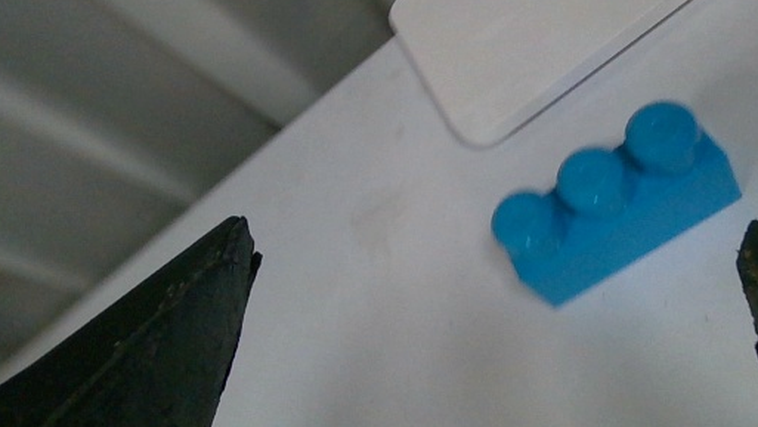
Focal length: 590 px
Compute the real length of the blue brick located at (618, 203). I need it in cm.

9.5cm

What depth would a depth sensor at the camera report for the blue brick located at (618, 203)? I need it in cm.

23.4cm

